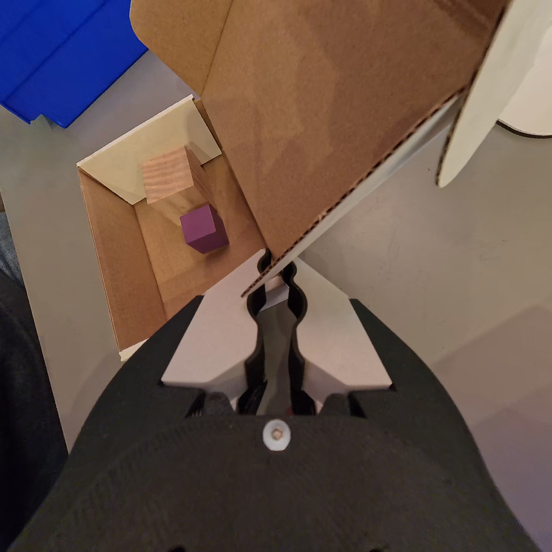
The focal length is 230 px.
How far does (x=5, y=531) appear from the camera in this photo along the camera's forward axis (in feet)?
0.555

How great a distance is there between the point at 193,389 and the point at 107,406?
0.068ft

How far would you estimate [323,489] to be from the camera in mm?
42

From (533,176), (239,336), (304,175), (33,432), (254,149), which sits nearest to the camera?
(239,336)

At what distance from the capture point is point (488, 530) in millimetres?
38

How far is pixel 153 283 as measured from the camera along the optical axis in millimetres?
195

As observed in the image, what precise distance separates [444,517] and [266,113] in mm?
152

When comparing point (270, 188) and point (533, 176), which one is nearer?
point (270, 188)

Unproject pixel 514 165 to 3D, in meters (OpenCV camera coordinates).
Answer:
(0.164, -0.076, 0.159)

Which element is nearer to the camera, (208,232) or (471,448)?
(471,448)

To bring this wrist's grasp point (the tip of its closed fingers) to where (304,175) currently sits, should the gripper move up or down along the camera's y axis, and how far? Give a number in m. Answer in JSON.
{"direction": "up", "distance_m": 0.031}

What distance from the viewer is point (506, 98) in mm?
61

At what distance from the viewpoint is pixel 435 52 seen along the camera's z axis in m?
0.067

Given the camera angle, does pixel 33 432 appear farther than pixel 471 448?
Yes

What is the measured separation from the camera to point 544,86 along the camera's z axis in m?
0.163

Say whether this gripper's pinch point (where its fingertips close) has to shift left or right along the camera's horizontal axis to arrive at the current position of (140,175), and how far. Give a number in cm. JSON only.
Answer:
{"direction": "left", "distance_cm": 11.7}

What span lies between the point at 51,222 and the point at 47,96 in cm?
14.0

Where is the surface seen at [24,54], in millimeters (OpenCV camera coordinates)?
(-244, -214, 224)

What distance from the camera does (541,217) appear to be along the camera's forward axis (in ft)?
0.486

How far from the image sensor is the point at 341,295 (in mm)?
97

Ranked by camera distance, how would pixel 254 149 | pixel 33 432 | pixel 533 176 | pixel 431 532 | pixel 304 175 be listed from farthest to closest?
pixel 33 432 → pixel 533 176 → pixel 254 149 → pixel 304 175 → pixel 431 532

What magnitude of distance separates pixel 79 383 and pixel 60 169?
9.63 inches

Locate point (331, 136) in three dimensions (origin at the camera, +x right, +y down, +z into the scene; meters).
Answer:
(0.023, -0.057, 0.094)

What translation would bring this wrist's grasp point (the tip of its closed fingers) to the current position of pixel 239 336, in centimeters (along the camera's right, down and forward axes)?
(-1.3, 3.5, -7.5)

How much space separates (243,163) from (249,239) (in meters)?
0.065

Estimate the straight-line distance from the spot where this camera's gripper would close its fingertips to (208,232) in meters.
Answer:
0.056

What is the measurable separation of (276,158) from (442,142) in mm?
142
